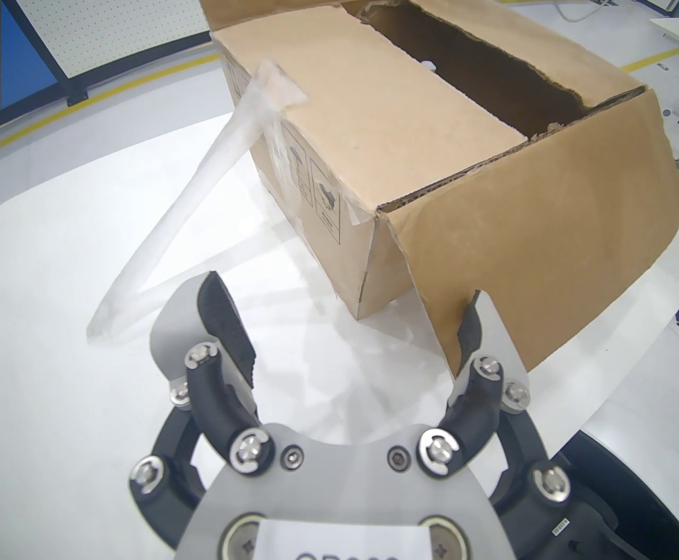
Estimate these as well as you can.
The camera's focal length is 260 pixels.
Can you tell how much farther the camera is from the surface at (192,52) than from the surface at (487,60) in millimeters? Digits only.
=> 1483
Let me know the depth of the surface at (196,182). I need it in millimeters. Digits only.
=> 182
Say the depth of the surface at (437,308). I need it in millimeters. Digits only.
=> 127
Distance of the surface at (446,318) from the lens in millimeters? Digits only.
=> 129
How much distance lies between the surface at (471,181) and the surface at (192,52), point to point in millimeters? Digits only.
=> 2520
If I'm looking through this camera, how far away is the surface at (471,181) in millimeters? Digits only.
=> 122
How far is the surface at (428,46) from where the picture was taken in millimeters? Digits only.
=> 256
